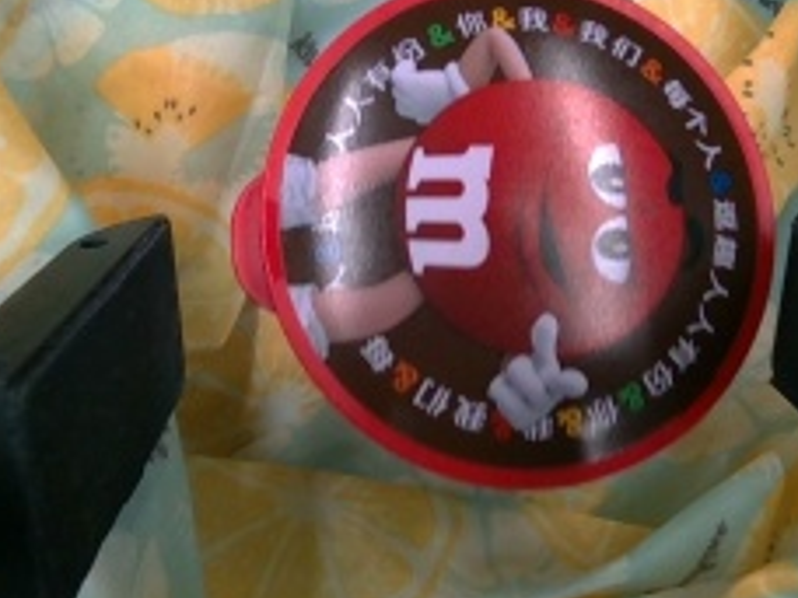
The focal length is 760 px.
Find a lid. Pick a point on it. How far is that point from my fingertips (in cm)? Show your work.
Where the fingertips would meet: at (471, 257), depth ≈ 11.2 cm
Lid: at (502, 218), depth ≈ 8.9 cm
Forward = object depth - fingertip depth = 8.9 - 11.2 = -2.3 cm
Right of the fingertips ≈ 0.2 cm
Down from the fingertips ≈ -0.6 cm
Total distance = sqrt(forward^2 + right^2 + down^2) = sqrt((-2.3)^2 + 0.2^2 + (-0.6)^2) = 2.4 cm
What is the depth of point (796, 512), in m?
0.134
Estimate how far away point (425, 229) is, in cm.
8.9
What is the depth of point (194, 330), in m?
0.144
